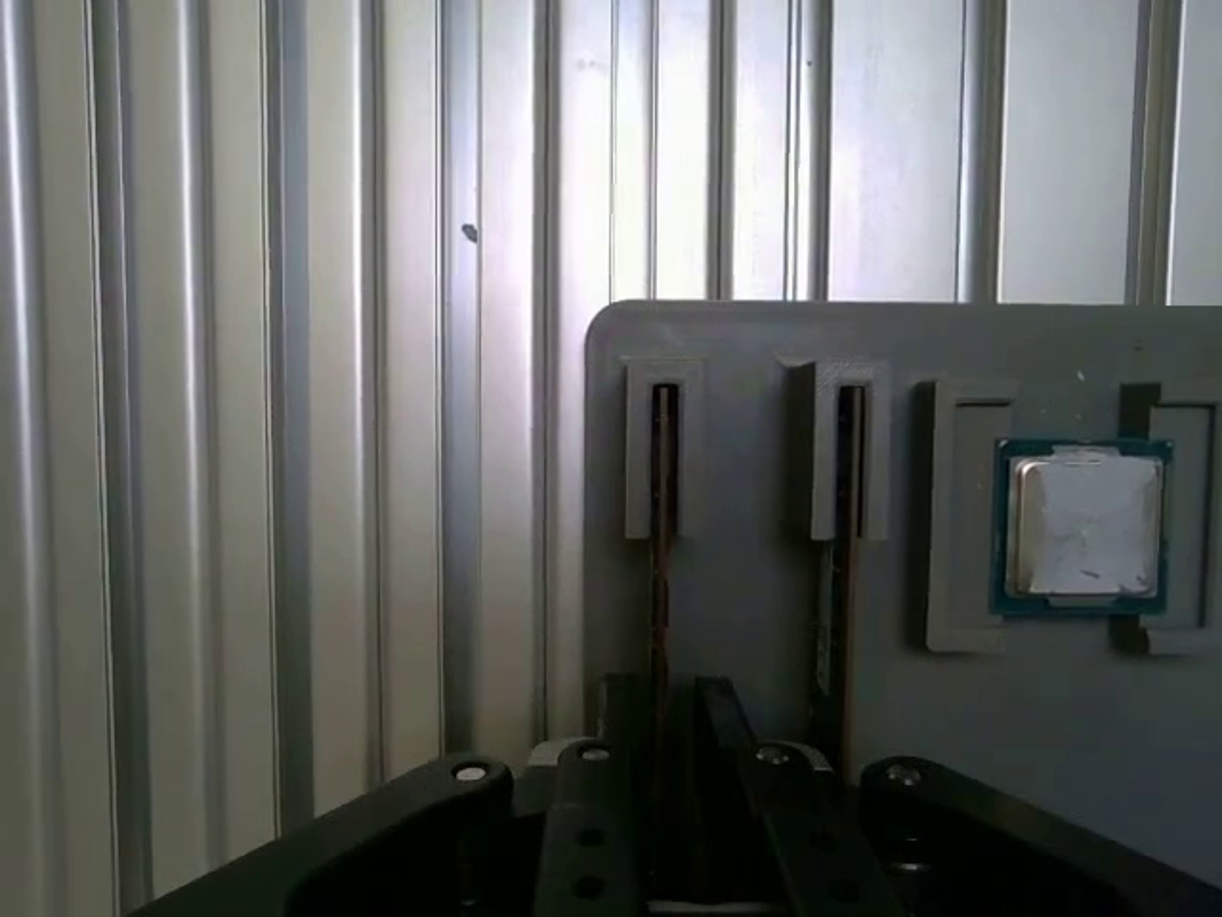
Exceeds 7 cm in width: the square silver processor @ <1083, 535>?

no

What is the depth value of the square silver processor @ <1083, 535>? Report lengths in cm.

about 15.7 cm

